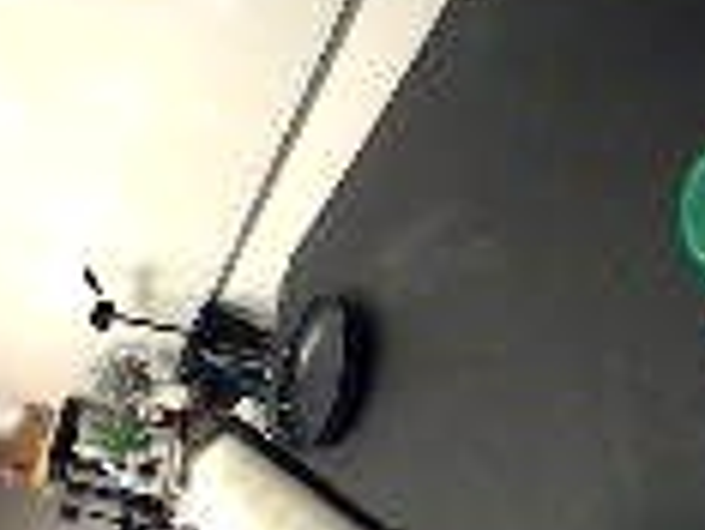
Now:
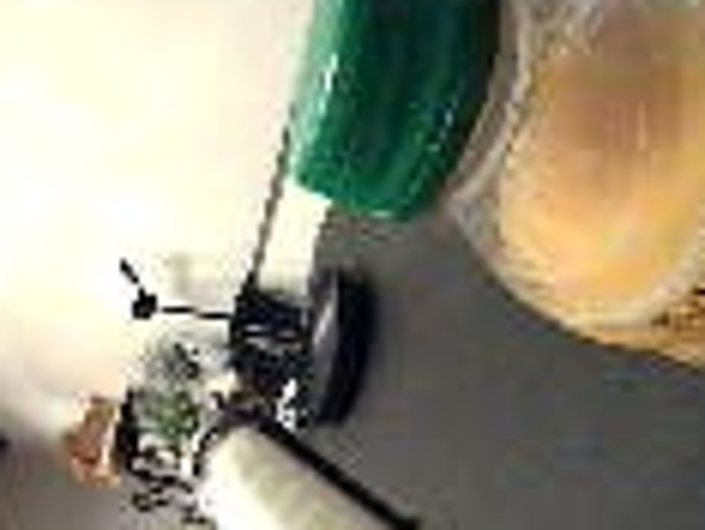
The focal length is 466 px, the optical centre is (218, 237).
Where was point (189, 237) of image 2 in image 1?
[153, 251]
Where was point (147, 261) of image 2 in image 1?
[108, 272]
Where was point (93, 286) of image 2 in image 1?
[37, 289]
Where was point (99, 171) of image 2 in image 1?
[73, 173]
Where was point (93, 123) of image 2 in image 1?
[76, 123]
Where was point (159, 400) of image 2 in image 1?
[107, 411]
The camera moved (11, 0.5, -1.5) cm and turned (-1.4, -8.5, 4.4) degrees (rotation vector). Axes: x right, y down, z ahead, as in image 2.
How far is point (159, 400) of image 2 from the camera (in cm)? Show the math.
Same point in image 1: (107, 411)
Lens distortion: too large to triangulate
Depth ≈ 178.3 cm
